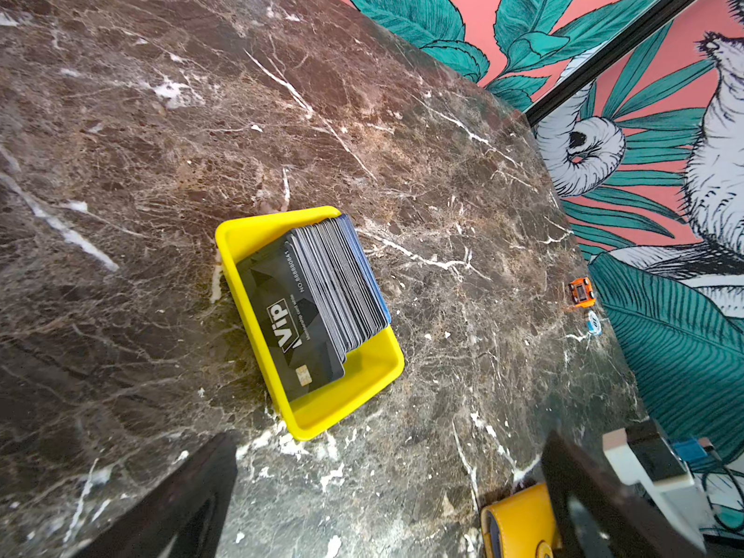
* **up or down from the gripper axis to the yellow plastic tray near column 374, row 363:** down
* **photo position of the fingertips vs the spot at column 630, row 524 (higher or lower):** higher
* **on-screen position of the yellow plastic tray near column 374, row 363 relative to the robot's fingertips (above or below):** above
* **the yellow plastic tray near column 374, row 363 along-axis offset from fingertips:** 12.6 cm
